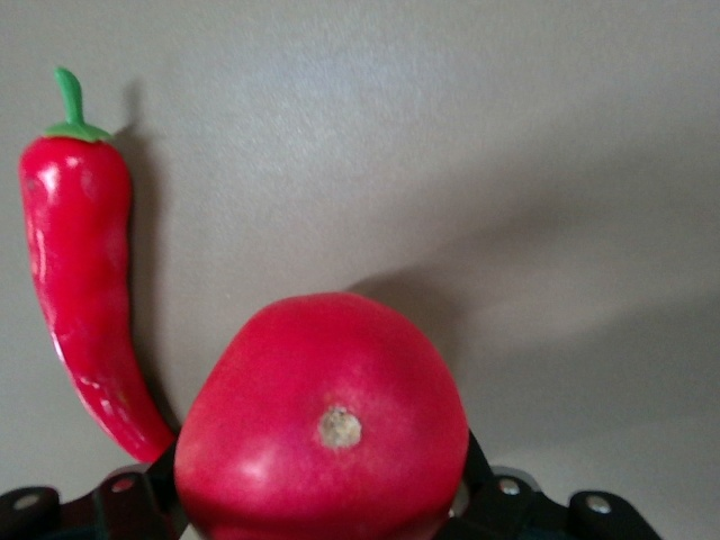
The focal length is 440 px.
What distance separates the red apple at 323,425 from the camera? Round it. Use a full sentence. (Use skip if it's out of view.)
From the viewpoint of this photo, the red apple at 323,425 is 9 centimetres away.
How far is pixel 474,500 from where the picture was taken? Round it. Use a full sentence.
The photo places pixel 474,500 at a depth of 10 centimetres.
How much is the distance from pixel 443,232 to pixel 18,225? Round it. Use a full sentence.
Pixel 443,232 and pixel 18,225 are 18 centimetres apart.
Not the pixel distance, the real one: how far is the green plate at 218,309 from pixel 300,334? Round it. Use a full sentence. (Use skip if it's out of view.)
skip
